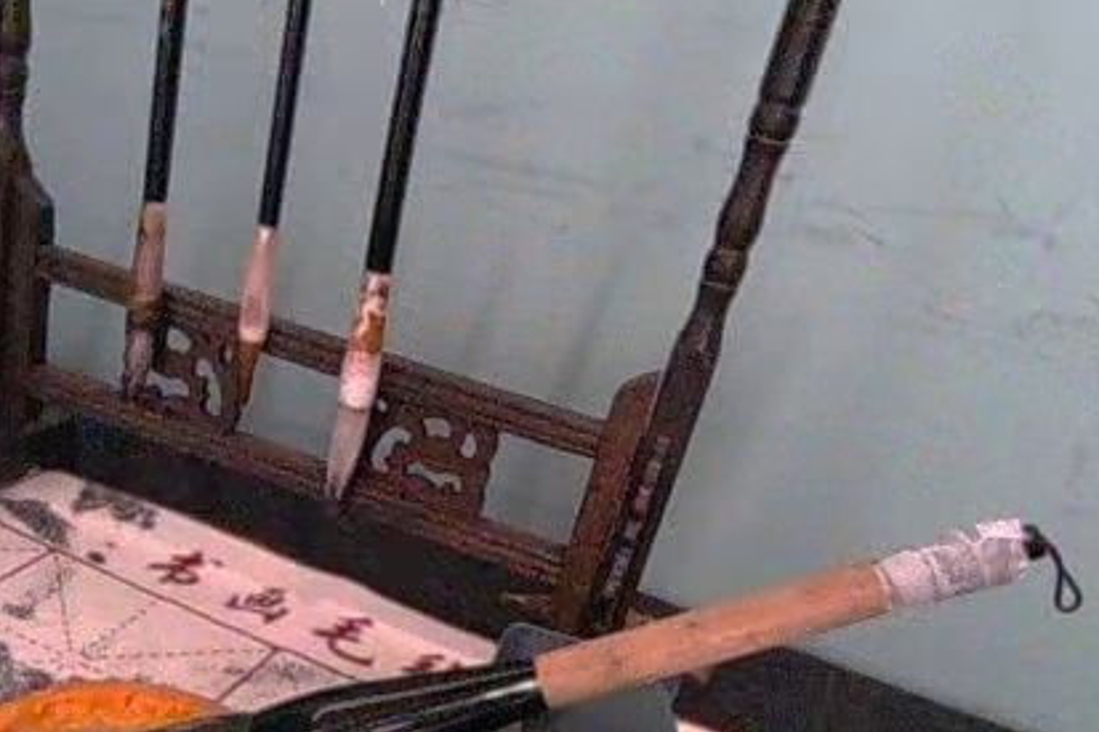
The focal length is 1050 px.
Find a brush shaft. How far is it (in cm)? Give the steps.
Location: (844, 594)
Opposite edges: (540, 685), (885, 584)
Size in the image = sqrt((885 - 540)^2 + (685 - 584)^2) = 359 px
Real size ≈ 8.1 cm
Distance = focal length * real size / size in the image = 1050 * 8.1 / 359 = 23.7 cm
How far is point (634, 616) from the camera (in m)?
0.435
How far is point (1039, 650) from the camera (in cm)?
41.1
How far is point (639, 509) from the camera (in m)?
0.315
